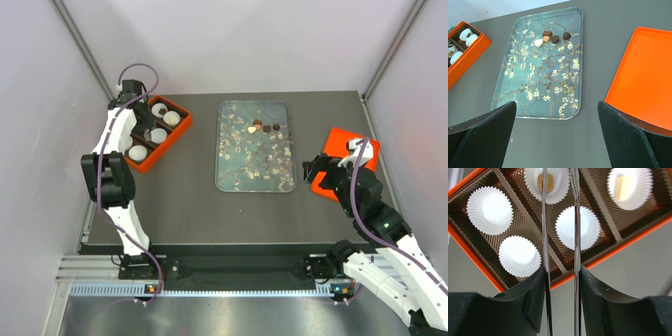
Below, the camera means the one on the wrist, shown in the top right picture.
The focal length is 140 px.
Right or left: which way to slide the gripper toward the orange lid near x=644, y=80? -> right
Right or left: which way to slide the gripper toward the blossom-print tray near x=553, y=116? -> left
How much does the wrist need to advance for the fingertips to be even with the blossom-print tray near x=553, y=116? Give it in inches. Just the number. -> 4.3
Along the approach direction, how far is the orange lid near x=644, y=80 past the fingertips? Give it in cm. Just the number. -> 17.2
